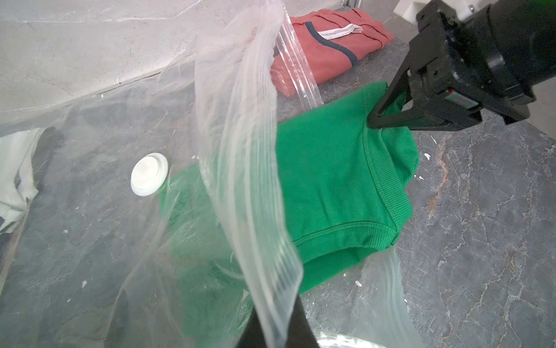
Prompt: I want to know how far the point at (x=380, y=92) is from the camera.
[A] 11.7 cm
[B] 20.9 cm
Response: B

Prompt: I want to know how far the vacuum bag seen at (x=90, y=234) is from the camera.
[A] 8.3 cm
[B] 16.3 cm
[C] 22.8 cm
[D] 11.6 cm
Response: C

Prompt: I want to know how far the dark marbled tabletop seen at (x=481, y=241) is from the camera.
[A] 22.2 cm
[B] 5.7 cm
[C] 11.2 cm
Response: A

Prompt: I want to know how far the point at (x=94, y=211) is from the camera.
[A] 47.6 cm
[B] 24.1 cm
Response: B

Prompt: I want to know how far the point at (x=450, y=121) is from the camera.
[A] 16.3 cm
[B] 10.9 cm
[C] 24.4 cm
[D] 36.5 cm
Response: A

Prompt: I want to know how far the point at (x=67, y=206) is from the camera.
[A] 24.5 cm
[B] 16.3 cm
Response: A

